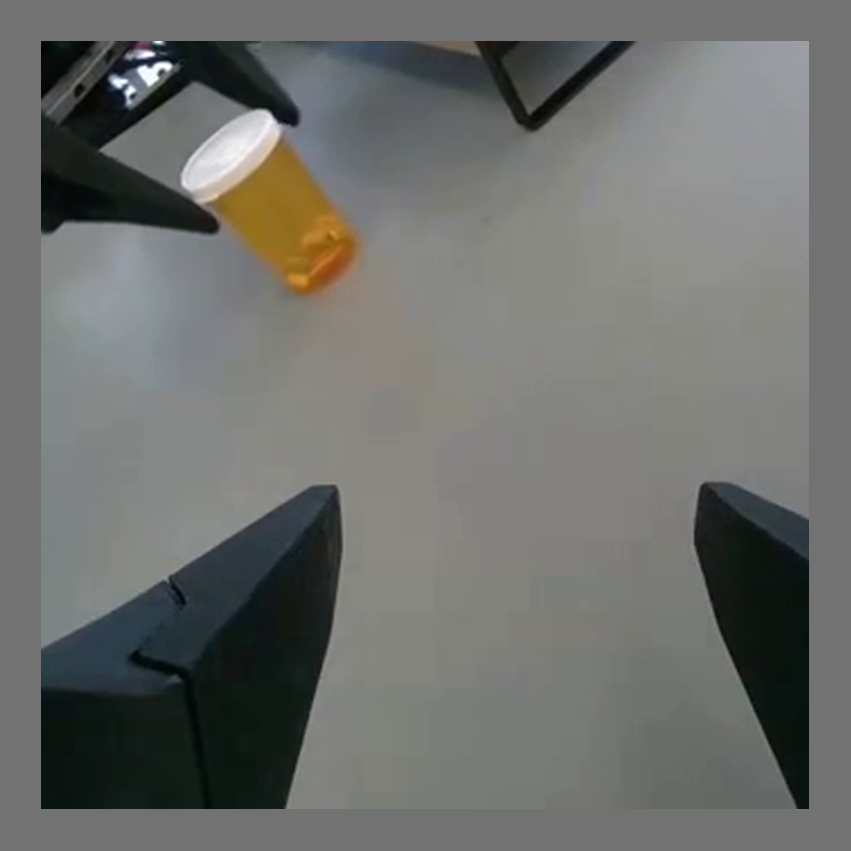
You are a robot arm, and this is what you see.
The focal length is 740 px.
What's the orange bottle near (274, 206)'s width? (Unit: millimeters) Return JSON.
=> {"value_mm": 38}
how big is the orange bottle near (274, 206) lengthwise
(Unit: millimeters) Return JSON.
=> {"value_mm": 73}
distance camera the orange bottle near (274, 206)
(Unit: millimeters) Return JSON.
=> {"value_mm": 287}
